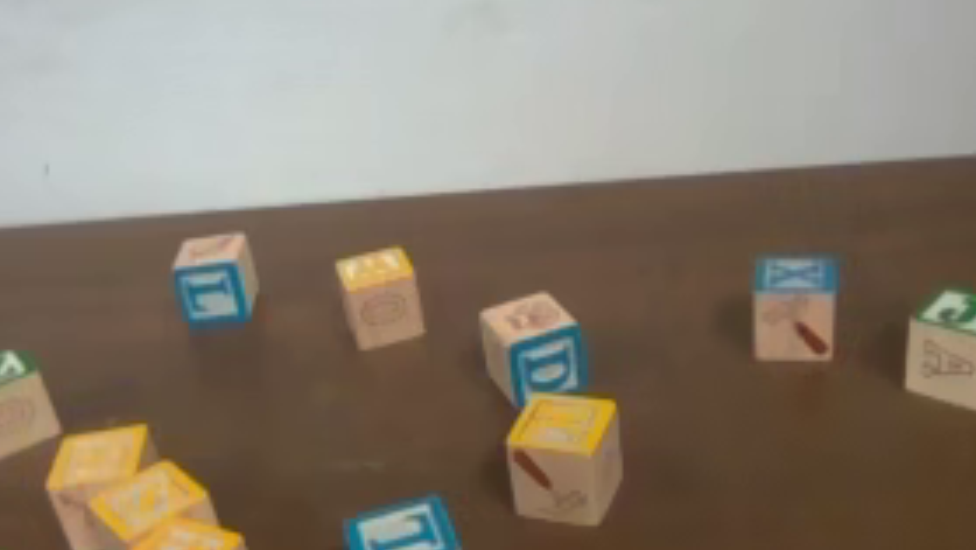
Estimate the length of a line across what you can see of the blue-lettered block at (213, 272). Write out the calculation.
Physical size: about 4.2 cm
Opposite edges: (208, 236), (222, 322)
Apparent size = sqrt((222 - 208)^2 + (322 - 236)^2) = 87 px
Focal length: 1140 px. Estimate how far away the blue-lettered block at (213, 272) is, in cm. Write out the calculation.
Depth = focal length * physical size / apparent size = 1140 * 4.2 / 87 = 55.0 cm
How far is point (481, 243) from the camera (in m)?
0.58
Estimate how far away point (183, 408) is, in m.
0.48
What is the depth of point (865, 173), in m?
0.61
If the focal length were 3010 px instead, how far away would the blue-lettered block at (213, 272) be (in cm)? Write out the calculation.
Depth = focal length * physical size / apparent size = 3010 * 4.2 / 87 = 145.3 cm
